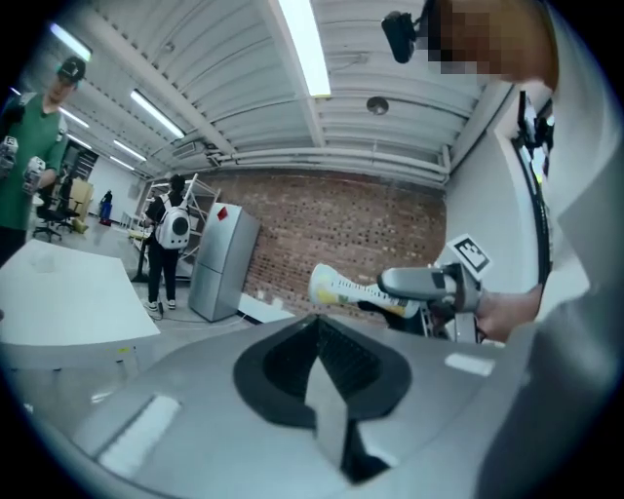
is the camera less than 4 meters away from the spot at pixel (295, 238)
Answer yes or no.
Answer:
yes
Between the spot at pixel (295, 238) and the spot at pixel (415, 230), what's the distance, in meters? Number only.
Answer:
1.565
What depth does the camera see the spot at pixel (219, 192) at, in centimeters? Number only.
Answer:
248.5
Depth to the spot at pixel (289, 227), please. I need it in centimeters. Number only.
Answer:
203.6
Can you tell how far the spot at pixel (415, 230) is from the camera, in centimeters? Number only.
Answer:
161.6
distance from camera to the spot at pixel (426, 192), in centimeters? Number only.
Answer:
164.5
